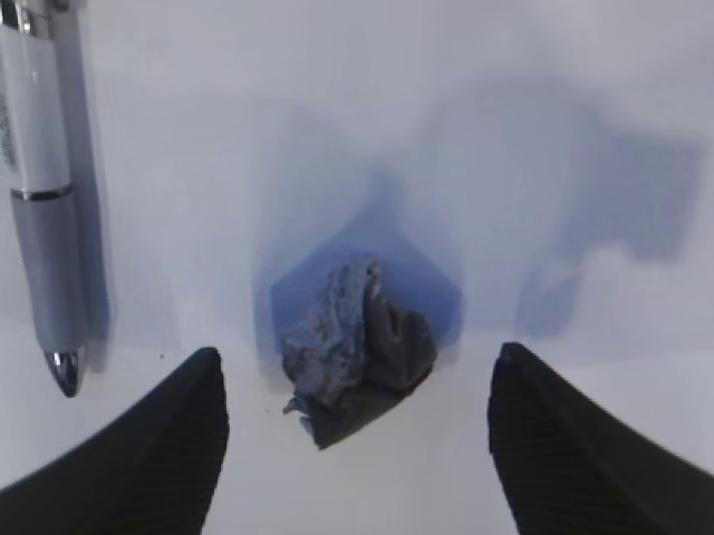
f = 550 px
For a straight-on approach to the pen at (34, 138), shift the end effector 63 mm left and 47 mm up.
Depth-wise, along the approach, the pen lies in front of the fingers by 10 mm.
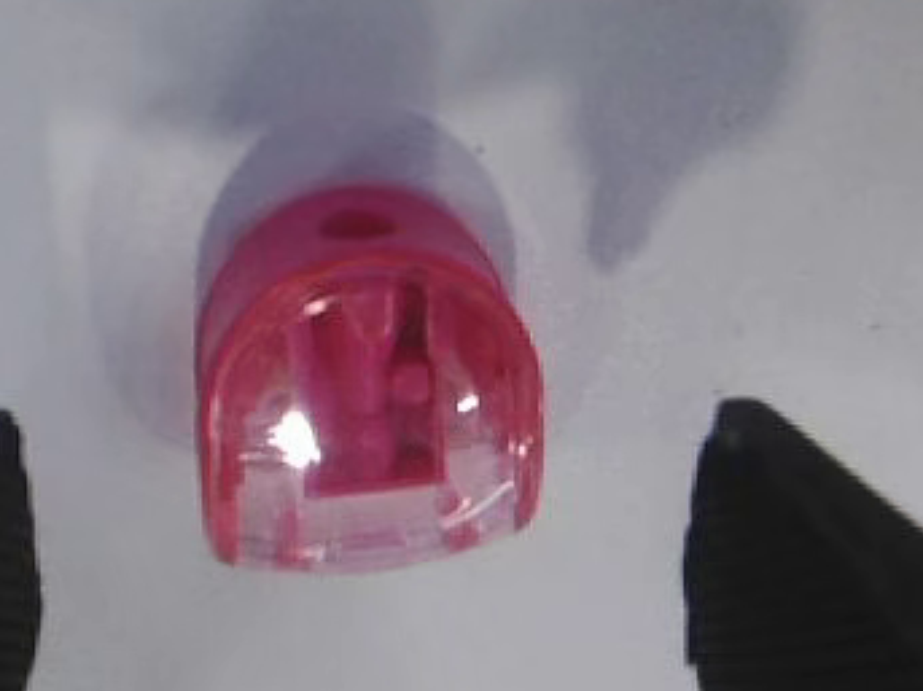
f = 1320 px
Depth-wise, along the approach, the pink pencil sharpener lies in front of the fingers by 15 mm.
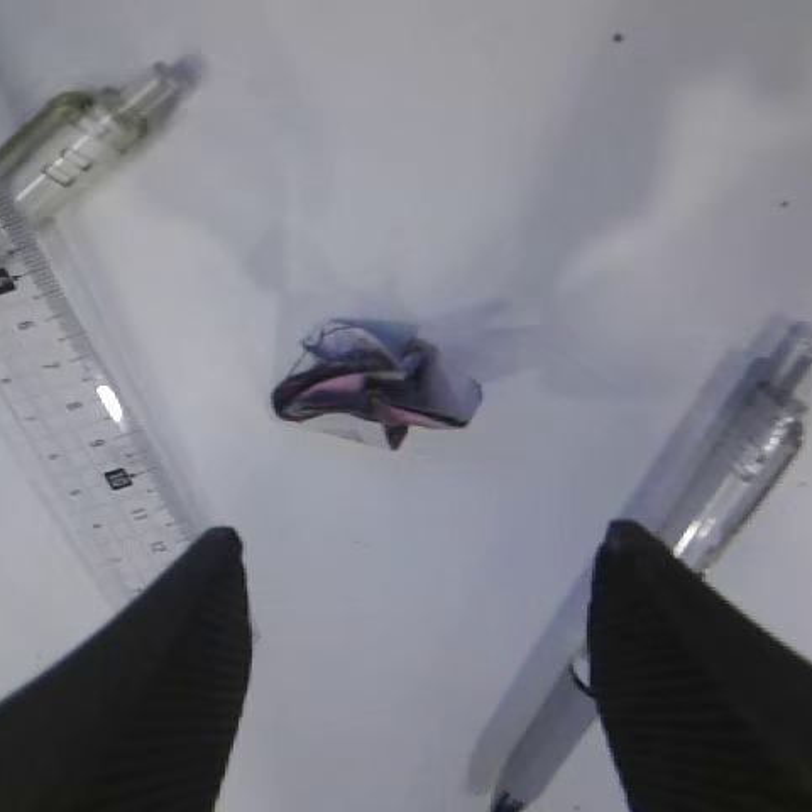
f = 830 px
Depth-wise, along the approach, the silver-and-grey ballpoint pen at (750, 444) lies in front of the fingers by 52 mm.
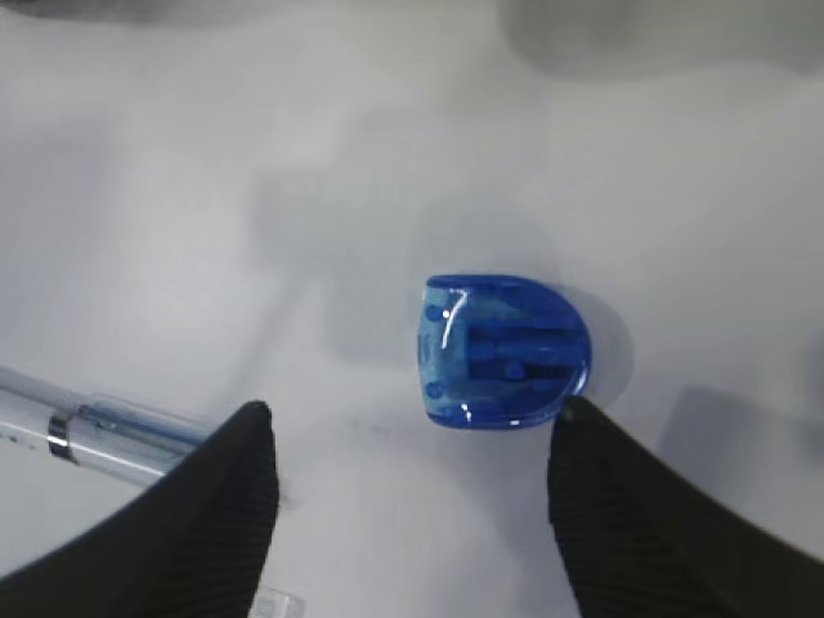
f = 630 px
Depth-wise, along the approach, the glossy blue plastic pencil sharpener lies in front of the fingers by 30 mm.
